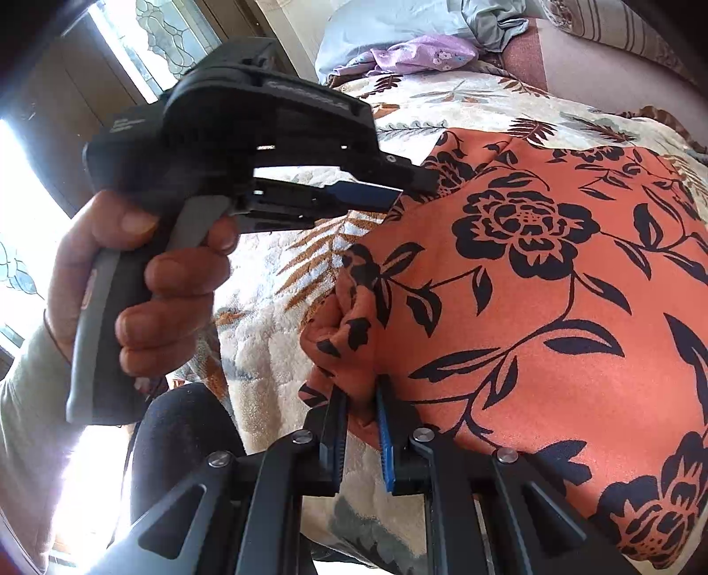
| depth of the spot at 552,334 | 3.4 inches |
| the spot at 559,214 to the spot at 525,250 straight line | 1.4 inches |
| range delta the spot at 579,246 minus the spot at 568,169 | -1.0 inches |
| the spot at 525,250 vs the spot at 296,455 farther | The spot at 525,250 |
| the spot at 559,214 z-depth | 4.2 inches |
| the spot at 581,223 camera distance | 3.9 inches |
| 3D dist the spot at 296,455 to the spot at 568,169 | 8.3 inches |
